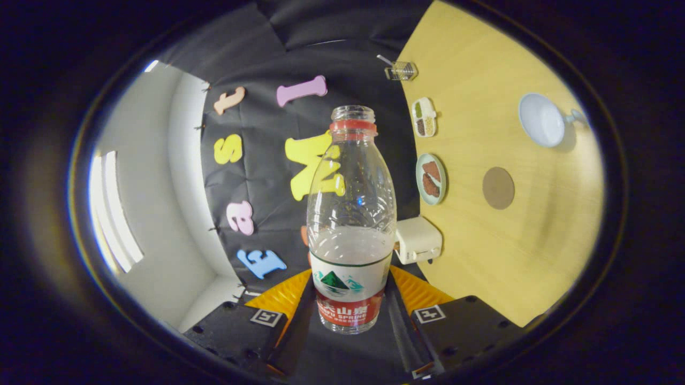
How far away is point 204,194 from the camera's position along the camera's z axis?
1.079 metres

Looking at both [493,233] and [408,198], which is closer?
[493,233]

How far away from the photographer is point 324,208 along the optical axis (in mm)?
101

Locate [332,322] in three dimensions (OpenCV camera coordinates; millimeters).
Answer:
(-13, 121, 114)

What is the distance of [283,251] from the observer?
97.2 cm

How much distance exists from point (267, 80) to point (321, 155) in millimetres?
699

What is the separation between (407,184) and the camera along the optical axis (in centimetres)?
78.4

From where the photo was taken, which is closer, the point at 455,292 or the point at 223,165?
the point at 455,292

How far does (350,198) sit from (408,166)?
0.746 metres

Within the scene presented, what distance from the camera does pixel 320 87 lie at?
2.398 feet

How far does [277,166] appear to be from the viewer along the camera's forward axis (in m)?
0.874

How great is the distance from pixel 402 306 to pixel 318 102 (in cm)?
94.9

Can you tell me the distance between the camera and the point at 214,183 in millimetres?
959

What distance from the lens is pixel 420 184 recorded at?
69.8cm

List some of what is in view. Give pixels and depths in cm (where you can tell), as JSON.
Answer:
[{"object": "table", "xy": [535, 256]}, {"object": "uncapped bottle", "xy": [350, 214], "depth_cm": 9.8}, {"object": "cup", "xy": [542, 120]}]

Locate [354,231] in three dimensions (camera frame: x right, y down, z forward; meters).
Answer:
(0.004, 0.021, 0.098)

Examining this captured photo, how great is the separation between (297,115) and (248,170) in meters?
0.458
